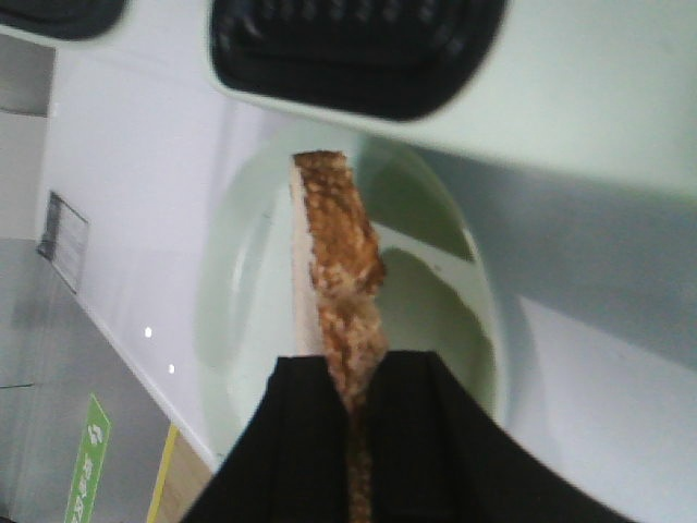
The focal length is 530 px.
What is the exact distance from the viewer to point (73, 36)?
7.95 inches

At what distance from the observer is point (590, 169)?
0.351ft

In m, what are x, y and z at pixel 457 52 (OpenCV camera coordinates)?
(0.027, -0.047, 0.129)

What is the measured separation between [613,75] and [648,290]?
7.3 centimetres

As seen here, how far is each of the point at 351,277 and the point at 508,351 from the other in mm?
94

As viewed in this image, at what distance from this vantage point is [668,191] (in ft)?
0.318

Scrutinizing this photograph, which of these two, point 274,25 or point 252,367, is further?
point 252,367

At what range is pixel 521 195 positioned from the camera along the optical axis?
17.8 centimetres

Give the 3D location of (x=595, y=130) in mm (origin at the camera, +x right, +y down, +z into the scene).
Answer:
(49, -23, 106)

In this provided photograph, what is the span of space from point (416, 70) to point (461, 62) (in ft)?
0.049

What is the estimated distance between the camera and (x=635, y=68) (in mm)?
101

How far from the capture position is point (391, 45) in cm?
14.8

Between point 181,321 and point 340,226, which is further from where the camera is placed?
point 181,321

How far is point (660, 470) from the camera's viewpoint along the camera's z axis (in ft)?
0.481

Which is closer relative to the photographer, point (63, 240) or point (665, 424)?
point (665, 424)

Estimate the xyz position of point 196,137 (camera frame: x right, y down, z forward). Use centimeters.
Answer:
(-9.8, -7.3, 35.3)

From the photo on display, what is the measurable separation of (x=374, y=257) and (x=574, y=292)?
0.278 ft

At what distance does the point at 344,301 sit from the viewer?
109 millimetres

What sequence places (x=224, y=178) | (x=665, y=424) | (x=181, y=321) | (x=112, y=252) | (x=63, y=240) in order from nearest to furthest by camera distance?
(x=665, y=424) < (x=224, y=178) < (x=181, y=321) < (x=112, y=252) < (x=63, y=240)

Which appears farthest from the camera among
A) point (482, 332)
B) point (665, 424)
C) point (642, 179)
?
point (482, 332)

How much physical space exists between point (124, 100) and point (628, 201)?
0.407 m

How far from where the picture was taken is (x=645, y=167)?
100 millimetres

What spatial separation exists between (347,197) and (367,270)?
2.2 cm
